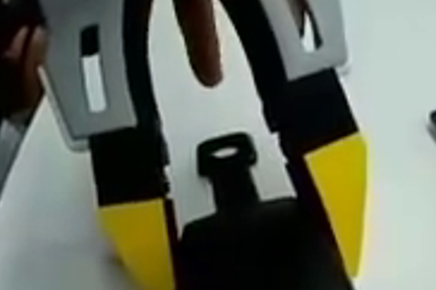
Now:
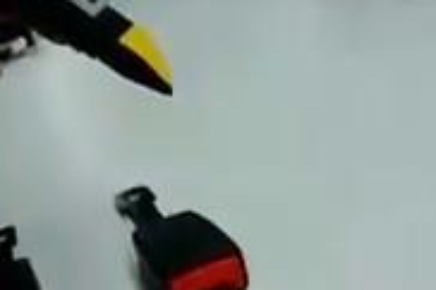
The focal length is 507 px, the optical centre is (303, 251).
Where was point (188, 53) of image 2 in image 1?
out of view
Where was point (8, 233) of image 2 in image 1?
[239, 144]
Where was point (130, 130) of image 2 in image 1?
[417, 22]
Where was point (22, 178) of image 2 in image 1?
hidden
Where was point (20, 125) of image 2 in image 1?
hidden
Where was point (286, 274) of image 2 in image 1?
out of view
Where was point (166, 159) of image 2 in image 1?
out of view
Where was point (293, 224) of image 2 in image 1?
out of view
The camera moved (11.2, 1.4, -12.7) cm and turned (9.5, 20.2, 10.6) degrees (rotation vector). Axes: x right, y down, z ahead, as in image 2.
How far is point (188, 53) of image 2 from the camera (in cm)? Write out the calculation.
Match in image 1: out of view, so can't triangulate
Estimated depth ≈ 74.8 cm
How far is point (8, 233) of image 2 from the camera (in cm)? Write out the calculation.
Match in image 1: (239, 144)
Lens distortion: too large to triangulate
Estimated depth ≈ 35.3 cm
